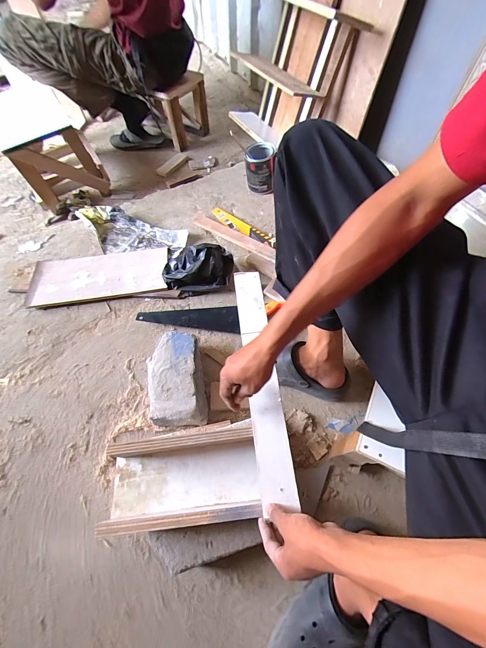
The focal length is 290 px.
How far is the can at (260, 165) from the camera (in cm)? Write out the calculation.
Endpoints: (261, 141), (257, 194)
Real size ≈ 19.0 cm
Size in the image = √((261 − 257)² + (194 − 141)²) = 53 px
Distance from the camera = focal length × real size / size in the image = 290 × 19.0 / 53 = 104.0 cm
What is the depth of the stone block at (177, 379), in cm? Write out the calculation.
Endpoints: (175, 331), (179, 427)
Real size ≈ 22.6 cm
Size in the image = √((179 − 175)² + (427 − 331)²) = 96 px
Distance from the camera = focal length × real size / size in the image = 290 × 22.6 / 96 = 68.3 cm
